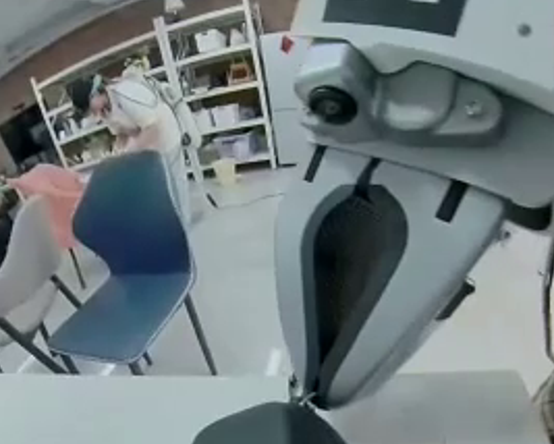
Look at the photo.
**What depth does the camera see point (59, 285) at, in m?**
1.270 metres

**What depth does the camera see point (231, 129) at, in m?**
4.035 metres

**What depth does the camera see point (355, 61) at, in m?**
0.111 metres

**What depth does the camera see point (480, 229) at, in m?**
0.095 metres

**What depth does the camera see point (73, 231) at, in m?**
1.038 metres

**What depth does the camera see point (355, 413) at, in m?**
0.150 metres

